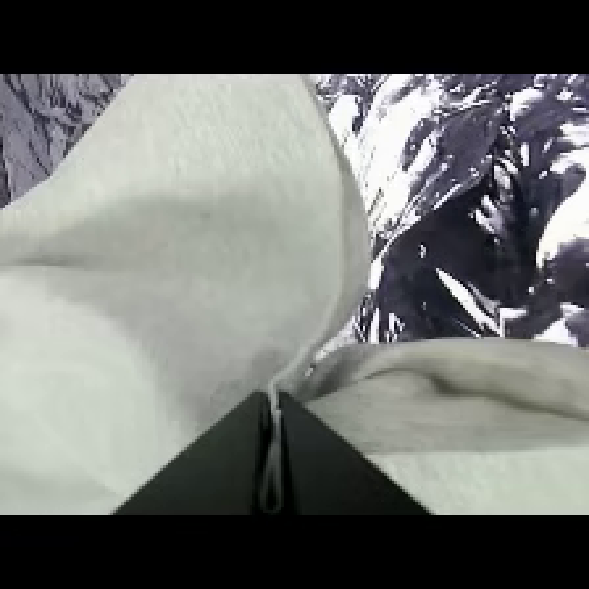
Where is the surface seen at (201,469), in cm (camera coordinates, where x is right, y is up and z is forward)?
(-1.1, -2.7, 11.4)

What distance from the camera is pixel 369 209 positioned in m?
0.261

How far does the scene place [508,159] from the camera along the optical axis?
227 millimetres

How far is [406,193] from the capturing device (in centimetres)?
25.1

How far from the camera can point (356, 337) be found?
10.90 inches

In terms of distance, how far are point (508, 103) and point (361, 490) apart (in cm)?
17.9

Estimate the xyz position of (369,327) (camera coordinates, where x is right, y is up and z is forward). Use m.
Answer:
(0.051, 0.000, 0.272)

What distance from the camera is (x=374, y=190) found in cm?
25.9

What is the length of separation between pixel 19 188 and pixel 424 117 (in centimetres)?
26.1

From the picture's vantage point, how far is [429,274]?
252 mm

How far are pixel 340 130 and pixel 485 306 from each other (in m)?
0.097

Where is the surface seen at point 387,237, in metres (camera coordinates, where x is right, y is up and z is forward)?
(0.056, 0.038, 0.259)

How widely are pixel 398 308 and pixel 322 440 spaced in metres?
0.144

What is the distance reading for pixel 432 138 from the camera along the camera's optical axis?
242mm

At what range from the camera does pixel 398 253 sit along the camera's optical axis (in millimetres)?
258

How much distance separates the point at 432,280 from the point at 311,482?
16.2cm

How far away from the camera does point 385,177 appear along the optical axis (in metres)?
0.255

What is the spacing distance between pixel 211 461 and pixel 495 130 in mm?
179
